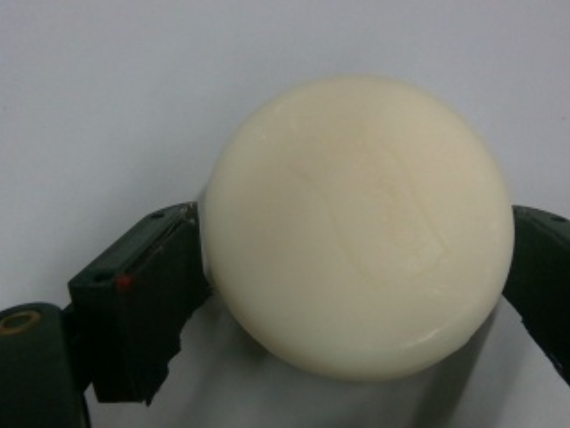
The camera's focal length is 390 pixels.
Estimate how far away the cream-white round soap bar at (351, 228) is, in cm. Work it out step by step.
Actual size ≈ 6.2 cm
Edge pixels: (205, 228), (512, 228)
Size in the image = 512 - 205 = 307 px
Distance from the camera = focal length * actual size / size in the image = 390 * 6.2 / 307 = 7.9 cm
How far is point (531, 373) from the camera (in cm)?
10.3
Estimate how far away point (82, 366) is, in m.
0.063
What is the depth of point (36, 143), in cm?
11.8
